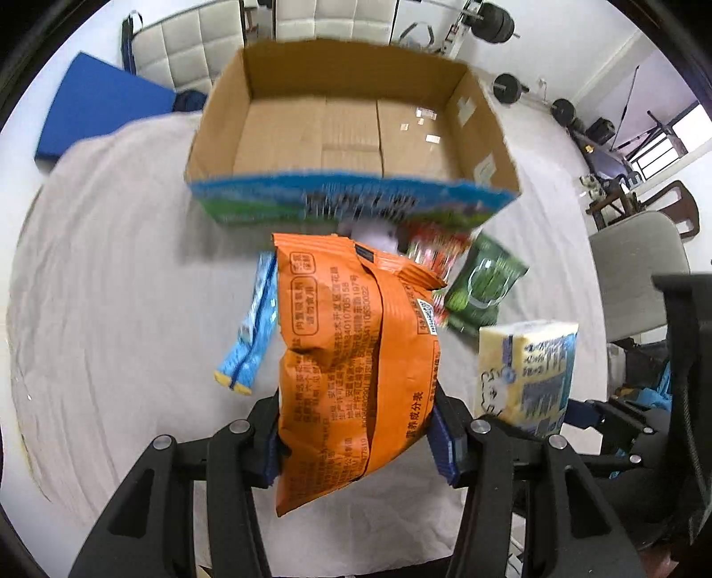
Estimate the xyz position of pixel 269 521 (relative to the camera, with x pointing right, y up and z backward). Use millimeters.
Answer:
(-112, -272, -230)

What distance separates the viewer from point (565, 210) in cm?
40.5

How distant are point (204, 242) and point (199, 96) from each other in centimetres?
69.4

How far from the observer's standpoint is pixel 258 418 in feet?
0.263

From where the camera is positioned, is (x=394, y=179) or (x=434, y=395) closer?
(x=434, y=395)

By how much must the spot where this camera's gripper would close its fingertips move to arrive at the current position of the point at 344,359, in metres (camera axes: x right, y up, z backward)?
(-0.005, 0.016, 0.051)

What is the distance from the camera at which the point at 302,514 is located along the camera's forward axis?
240 millimetres

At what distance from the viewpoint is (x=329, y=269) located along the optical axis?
0.265 feet

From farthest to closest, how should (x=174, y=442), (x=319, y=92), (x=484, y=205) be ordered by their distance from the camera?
(x=319, y=92), (x=484, y=205), (x=174, y=442)

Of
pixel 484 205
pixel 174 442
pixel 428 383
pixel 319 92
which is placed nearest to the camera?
pixel 174 442

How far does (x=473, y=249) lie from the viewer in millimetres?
336

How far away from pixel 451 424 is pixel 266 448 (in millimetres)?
58

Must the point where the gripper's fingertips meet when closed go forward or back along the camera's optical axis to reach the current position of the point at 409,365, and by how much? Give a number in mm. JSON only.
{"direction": "back", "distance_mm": 44}

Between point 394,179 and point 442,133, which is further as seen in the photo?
point 442,133

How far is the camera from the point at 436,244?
329 millimetres

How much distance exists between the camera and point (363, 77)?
1.075 ft

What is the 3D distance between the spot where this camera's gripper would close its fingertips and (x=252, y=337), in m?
0.182

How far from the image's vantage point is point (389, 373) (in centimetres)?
8.4

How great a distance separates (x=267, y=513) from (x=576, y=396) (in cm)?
49.8

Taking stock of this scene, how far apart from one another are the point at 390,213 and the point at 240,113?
0.923ft

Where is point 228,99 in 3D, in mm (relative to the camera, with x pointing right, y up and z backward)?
(-178, 266, -258)

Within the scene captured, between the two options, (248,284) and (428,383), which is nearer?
(428,383)

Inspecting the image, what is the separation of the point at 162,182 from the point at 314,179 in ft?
0.876

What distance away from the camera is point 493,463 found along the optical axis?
2.16 inches

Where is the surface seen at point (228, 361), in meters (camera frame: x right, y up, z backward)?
(-0.144, -0.070, -0.263)

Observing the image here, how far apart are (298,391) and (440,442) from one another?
0.160 feet

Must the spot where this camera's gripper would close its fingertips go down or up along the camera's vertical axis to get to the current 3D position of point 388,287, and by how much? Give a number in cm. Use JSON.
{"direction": "up", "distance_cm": 3.8}
